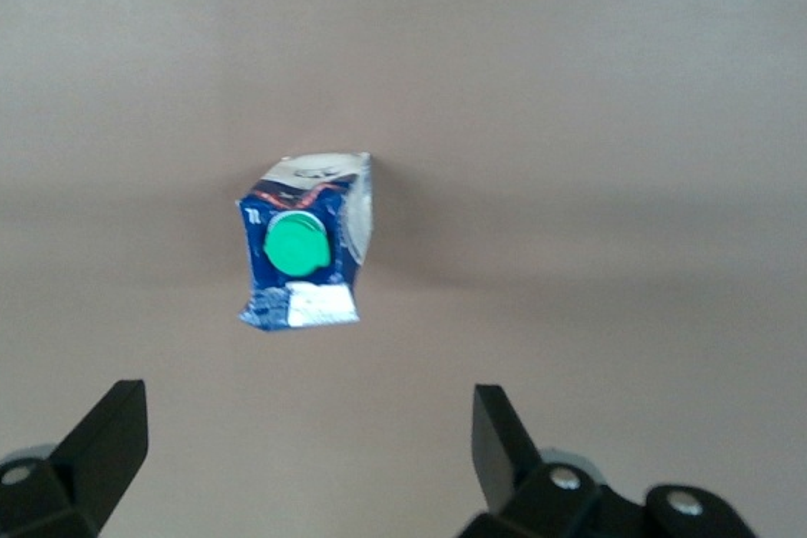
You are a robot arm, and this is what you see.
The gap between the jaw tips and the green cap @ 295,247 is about 14 centimeters.
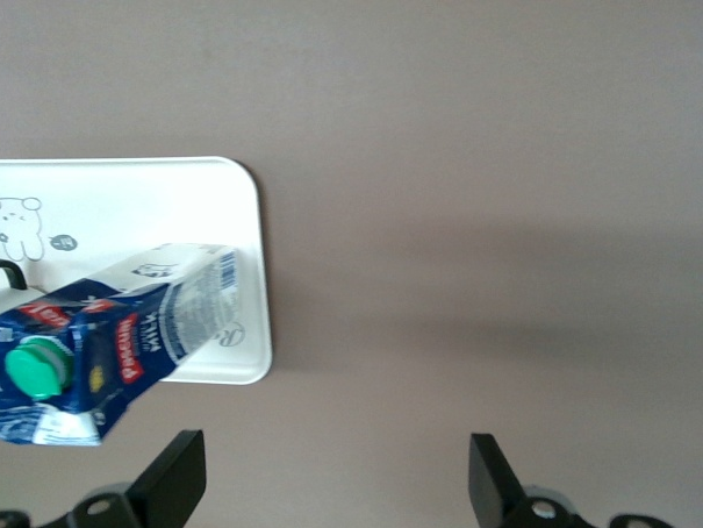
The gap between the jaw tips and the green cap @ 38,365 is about 18 centimeters.
